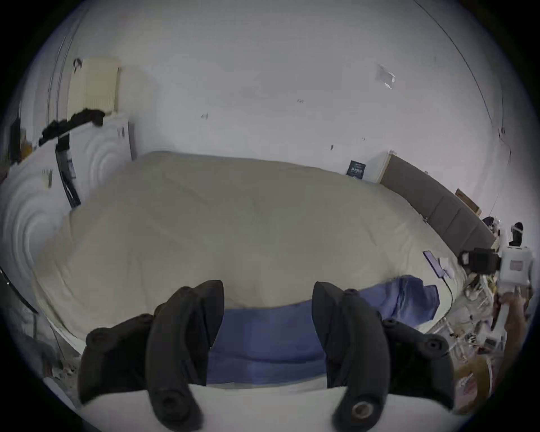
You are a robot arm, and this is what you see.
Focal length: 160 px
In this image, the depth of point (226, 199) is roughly 57.4 centimeters.
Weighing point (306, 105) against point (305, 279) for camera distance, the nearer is point (305, 279).
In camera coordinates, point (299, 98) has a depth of 89.5 centimeters.
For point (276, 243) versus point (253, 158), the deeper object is point (253, 158).
